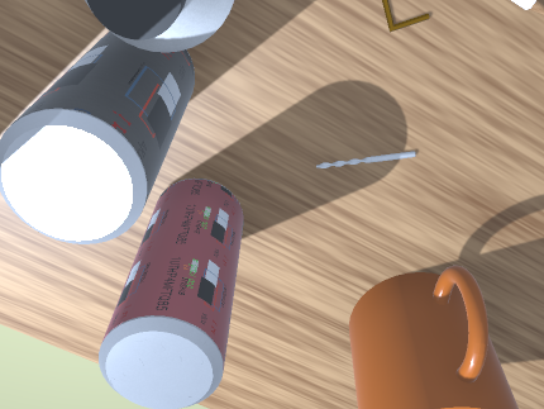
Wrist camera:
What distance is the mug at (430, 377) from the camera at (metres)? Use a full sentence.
Looking through the camera, the mug at (430, 377) is about 0.313 metres away.
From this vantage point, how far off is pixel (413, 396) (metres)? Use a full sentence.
In camera coordinates, pixel (413, 396) has a depth of 0.307 metres.
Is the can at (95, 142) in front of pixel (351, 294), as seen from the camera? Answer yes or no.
Yes.
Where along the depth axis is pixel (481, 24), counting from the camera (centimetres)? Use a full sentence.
Pixel (481, 24) lies at roughly 31.8 centimetres from the camera.
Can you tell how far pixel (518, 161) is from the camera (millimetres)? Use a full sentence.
Pixel (518, 161) lies at roughly 354 millimetres from the camera.
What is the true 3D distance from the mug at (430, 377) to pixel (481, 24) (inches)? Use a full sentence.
Taking depth into account, the mug at (430, 377) and pixel (481, 24) are 7.2 inches apart.
